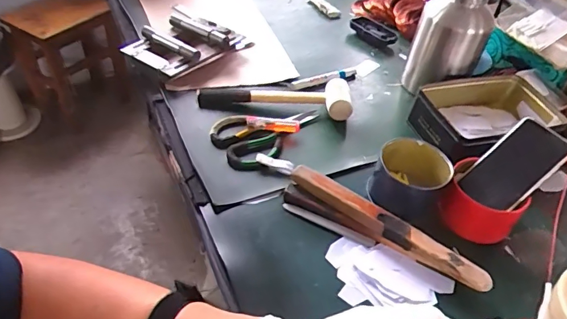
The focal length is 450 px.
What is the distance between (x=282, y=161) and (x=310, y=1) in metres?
0.589

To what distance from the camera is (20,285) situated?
1.175ft

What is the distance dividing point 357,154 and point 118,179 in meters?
1.124

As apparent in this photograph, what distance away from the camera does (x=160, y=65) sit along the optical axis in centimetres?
80.8

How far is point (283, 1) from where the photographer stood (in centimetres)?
108.8

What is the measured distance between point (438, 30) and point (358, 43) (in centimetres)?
22.6

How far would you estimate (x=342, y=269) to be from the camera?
55.4 centimetres

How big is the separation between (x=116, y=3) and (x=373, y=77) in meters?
0.609

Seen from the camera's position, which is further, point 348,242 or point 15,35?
point 15,35

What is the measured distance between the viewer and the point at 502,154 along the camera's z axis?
625 millimetres

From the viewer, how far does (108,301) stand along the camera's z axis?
359mm

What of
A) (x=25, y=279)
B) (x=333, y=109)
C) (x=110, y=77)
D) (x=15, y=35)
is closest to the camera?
(x=25, y=279)

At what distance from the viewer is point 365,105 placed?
80.7cm

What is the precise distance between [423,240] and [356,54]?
1.657ft

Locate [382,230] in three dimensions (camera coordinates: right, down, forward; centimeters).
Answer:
(12.7, 9.2, 57.4)

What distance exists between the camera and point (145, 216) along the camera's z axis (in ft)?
5.052

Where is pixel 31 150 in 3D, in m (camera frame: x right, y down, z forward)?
(-1.008, -0.035, 1.787)

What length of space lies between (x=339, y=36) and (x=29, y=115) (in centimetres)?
138.6

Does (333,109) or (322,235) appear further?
(333,109)

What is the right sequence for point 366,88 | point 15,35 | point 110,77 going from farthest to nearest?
point 110,77, point 15,35, point 366,88

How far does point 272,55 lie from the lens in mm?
912

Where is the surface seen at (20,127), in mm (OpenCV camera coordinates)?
(-1059, -130, 1803)

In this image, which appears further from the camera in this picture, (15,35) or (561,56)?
(15,35)
